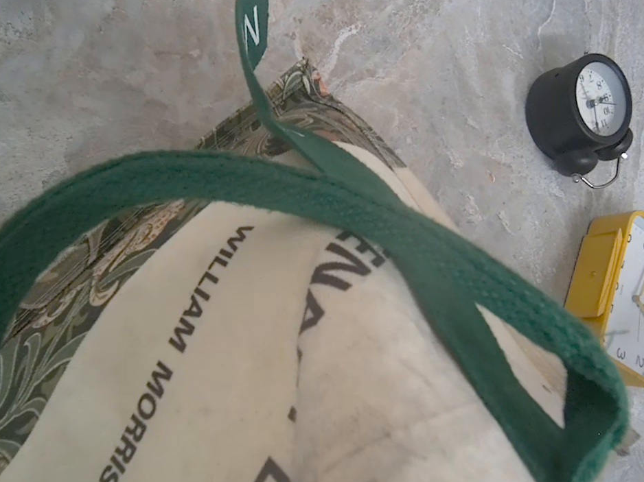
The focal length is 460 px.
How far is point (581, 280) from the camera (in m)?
0.457
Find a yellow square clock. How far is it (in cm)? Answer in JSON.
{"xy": [633, 262], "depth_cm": 45.4}
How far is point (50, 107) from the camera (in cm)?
30.2
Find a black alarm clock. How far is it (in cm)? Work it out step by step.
Location: (578, 99)
Opposite edges: (537, 145), (631, 105)
Size in the image = √((631 - 537)² + (145 - 105)²) = 102 px
Actual size ≈ 9.3 cm
Distance = focal length · actual size / size in the image = 460 · 9.3 / 102 = 41.9 cm
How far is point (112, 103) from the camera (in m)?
0.316
